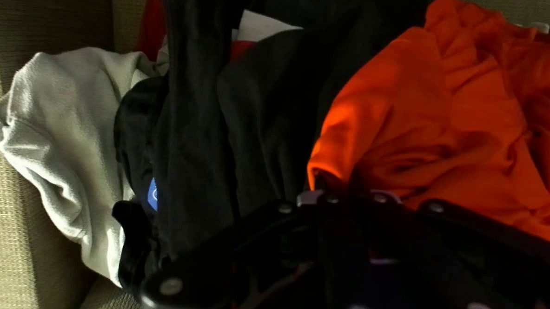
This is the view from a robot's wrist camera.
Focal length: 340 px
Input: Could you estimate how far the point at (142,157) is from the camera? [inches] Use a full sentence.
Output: The depth of the point at (142,157) is 15.2 inches.
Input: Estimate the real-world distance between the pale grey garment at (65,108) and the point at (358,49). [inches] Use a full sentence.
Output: The segment joining the pale grey garment at (65,108) and the point at (358,49) has a length of 13.3 inches.
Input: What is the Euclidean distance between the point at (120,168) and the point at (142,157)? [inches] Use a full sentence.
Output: The point at (120,168) and the point at (142,157) sit about 3.8 inches from each other.
